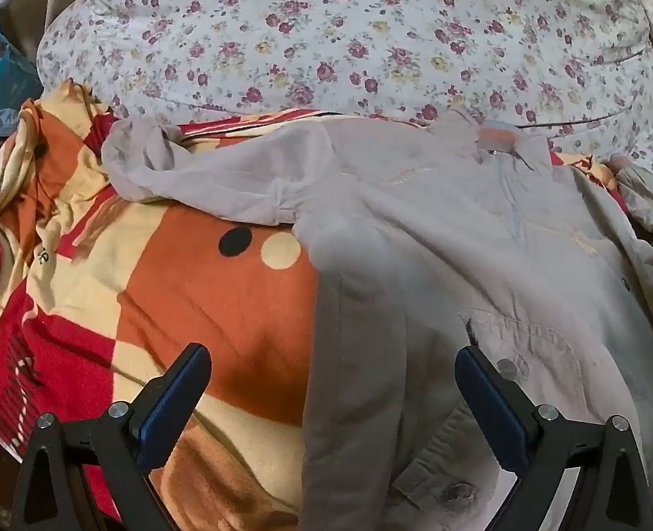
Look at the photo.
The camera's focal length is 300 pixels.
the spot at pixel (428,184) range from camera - 0.22 m
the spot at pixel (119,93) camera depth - 0.39 m
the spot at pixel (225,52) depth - 0.36 m
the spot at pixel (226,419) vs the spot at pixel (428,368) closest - the spot at pixel (428,368)
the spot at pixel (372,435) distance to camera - 0.10 m
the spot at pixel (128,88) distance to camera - 0.38 m
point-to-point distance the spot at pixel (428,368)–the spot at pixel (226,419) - 0.12 m
